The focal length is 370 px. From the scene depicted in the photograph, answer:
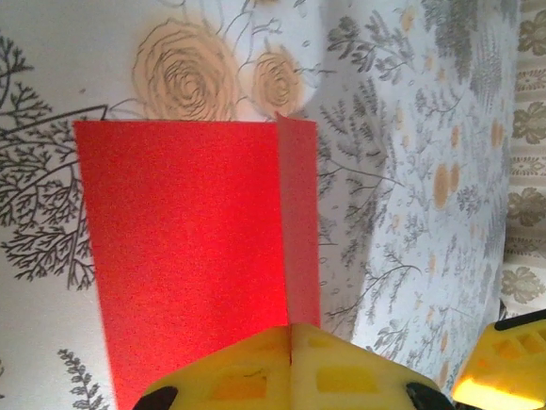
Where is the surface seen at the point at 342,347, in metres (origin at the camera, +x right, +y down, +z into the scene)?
(0.015, 0.030, 0.077)

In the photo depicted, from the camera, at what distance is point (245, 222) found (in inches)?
5.43

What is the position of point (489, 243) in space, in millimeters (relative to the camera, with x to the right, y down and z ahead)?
(296, 53, 489)

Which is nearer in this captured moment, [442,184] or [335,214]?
[335,214]

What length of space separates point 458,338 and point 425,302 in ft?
0.470

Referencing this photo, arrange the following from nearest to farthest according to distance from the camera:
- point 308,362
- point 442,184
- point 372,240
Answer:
point 308,362, point 372,240, point 442,184

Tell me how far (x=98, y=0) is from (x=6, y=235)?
0.203 feet

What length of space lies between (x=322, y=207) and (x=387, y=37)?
0.117 meters

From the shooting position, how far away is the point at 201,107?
12.1 cm

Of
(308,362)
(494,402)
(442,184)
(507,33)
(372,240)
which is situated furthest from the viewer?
(507,33)

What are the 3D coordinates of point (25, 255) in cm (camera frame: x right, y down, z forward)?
(-5.8, 1.2, 8.7)

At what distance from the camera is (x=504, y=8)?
1.475 ft

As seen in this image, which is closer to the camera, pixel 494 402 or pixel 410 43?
pixel 494 402

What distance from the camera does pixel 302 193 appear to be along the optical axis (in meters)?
0.164

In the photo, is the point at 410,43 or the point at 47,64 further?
the point at 410,43

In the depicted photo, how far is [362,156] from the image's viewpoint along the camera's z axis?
0.204m

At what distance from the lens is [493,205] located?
0.492 metres

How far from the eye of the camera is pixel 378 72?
0.212 meters

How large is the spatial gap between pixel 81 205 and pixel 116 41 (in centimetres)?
4.4

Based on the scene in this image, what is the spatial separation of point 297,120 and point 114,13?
0.267ft

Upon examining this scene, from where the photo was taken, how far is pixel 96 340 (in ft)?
0.330

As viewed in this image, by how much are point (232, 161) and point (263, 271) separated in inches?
1.82

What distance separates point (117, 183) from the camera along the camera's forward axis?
10.1 centimetres
